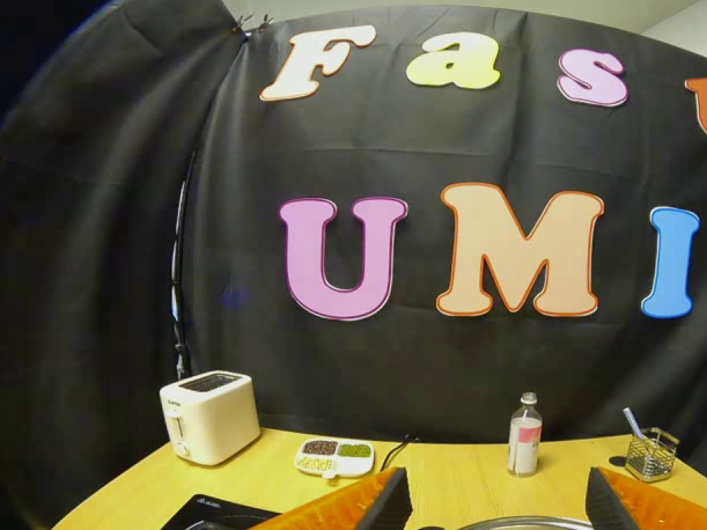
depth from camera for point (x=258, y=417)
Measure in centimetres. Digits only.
85.9

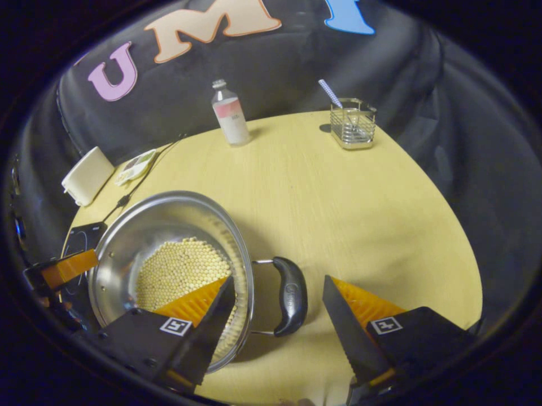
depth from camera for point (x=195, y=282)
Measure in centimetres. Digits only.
20.4

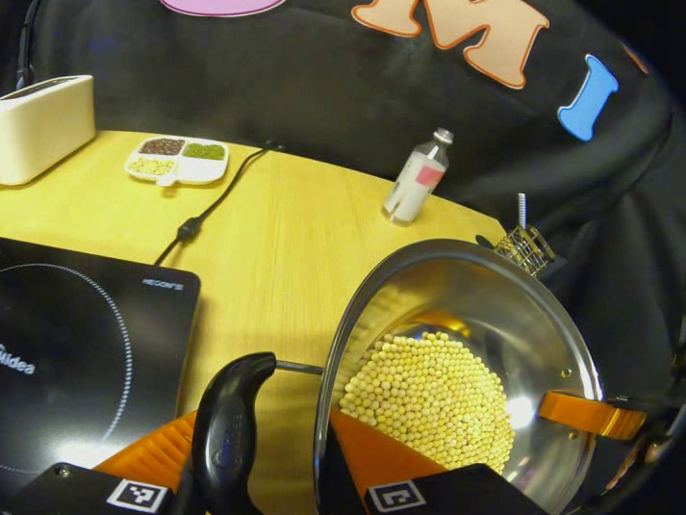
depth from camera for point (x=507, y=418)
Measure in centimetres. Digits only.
20.4

